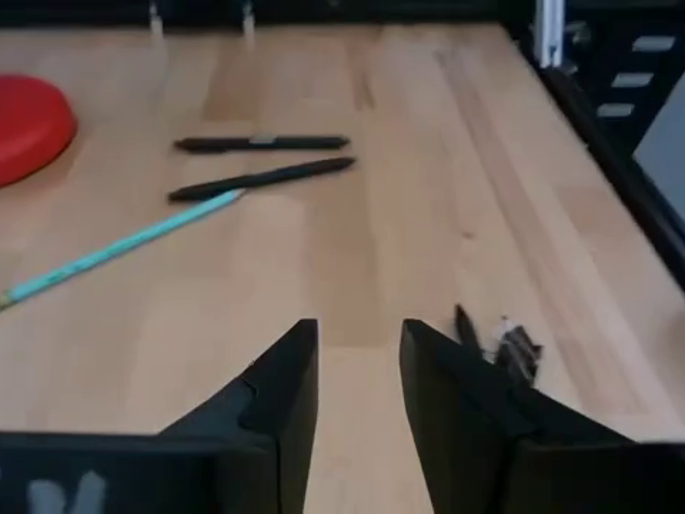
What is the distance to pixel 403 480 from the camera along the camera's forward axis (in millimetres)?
226

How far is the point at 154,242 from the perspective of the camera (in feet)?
1.03

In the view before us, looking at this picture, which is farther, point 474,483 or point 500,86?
point 500,86

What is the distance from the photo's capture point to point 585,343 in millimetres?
286

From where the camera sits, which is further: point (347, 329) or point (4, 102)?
point (4, 102)

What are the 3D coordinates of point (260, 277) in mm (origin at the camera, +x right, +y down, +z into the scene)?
(-55, 14, 301)

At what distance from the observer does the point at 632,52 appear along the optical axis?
615 mm

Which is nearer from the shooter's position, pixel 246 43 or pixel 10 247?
pixel 10 247

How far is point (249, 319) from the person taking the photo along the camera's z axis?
0.28 meters

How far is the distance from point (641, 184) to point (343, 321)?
0.894 ft

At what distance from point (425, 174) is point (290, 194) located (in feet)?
0.37

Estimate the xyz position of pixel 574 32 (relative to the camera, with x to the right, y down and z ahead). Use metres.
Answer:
(0.283, -0.276, 0.591)

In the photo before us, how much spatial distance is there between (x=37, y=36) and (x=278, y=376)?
63.2 cm

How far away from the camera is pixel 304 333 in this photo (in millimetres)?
95

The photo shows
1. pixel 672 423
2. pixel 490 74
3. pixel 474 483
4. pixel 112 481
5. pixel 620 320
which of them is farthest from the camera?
pixel 490 74

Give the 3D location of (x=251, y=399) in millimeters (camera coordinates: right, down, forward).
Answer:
(-13, 20, 65)

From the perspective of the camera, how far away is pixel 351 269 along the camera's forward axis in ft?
1.02

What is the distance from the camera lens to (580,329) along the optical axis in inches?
11.50

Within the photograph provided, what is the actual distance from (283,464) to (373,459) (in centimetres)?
18.5

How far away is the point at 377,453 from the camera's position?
233mm

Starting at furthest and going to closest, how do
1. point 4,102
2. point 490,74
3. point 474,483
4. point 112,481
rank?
point 490,74, point 4,102, point 474,483, point 112,481

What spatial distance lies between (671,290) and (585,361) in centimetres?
9.4

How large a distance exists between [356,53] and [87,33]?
0.32 meters
